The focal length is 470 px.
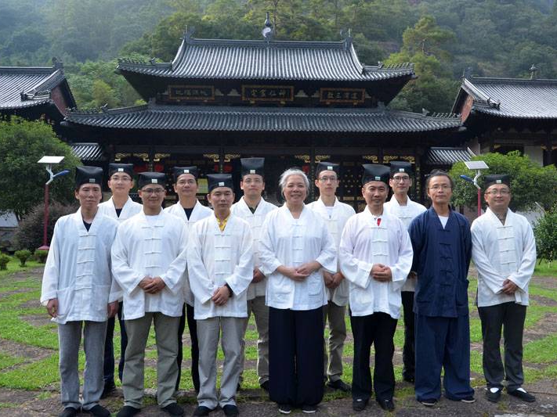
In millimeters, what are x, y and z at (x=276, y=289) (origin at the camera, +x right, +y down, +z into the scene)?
(-14, 710, 4098)

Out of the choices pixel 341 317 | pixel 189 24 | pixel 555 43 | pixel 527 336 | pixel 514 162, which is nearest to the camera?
pixel 341 317

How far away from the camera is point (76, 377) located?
3939 mm

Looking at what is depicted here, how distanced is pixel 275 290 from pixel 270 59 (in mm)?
21253

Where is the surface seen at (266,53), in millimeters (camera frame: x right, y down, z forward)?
(-606, -8014, 24296)

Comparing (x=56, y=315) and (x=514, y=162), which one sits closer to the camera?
(x=56, y=315)

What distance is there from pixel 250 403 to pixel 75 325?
5.44 feet

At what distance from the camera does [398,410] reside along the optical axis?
3.93 meters

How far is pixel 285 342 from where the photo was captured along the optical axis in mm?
4078

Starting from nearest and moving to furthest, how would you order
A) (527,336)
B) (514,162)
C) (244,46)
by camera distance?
(527,336) < (514,162) < (244,46)

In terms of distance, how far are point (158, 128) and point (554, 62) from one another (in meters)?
51.4

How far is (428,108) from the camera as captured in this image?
40.2 meters

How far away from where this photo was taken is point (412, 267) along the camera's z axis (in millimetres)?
4366

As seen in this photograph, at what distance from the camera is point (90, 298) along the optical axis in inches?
157

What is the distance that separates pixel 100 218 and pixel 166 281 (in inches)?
33.7

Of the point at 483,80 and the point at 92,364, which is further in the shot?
the point at 483,80

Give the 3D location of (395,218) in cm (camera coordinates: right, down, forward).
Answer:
(106, 9, 426)

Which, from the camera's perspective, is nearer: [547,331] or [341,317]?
[341,317]

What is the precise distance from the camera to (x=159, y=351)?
4.03 metres

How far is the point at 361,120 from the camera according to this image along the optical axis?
20.7 metres

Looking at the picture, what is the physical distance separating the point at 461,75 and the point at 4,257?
175 ft

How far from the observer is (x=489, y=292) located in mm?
4282

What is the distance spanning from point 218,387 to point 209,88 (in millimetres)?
18451
